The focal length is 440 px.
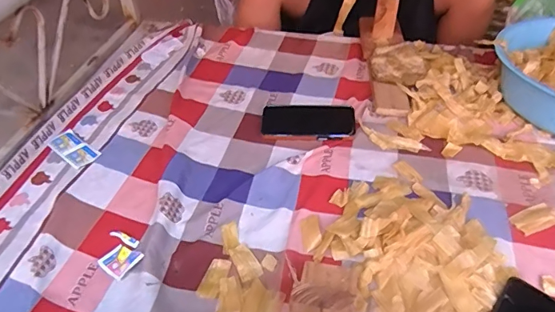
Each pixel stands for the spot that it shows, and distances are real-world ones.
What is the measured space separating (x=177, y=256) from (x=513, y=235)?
1.500ft

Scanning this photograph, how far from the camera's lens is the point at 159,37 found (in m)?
0.986

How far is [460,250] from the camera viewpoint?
559 millimetres

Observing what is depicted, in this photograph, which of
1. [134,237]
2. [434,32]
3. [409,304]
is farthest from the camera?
[434,32]

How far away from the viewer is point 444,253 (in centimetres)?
55.9

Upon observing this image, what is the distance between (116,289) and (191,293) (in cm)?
9.7

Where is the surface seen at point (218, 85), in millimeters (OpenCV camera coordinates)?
(-116, -139, 874)

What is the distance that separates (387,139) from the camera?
0.750 metres

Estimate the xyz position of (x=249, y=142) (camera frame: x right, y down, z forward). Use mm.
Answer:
(-47, -22, 755)

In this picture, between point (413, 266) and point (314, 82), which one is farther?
point (314, 82)

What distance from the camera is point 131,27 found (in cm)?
102.8

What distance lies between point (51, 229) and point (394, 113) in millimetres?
577

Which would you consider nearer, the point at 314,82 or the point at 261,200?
the point at 261,200

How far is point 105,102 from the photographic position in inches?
32.90

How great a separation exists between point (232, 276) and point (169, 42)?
604 mm

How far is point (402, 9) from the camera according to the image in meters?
1.108

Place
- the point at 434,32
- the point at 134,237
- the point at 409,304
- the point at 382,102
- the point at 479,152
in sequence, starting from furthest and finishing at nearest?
the point at 434,32, the point at 382,102, the point at 479,152, the point at 134,237, the point at 409,304

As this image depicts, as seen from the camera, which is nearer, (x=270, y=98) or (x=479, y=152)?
(x=479, y=152)

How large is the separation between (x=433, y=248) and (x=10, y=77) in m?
1.526

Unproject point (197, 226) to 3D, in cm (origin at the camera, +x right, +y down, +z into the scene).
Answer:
(-11.3, 10.1, 63.2)

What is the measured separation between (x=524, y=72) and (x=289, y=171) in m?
0.429

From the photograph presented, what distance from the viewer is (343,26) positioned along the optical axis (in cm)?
105.3

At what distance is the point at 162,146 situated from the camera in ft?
2.433
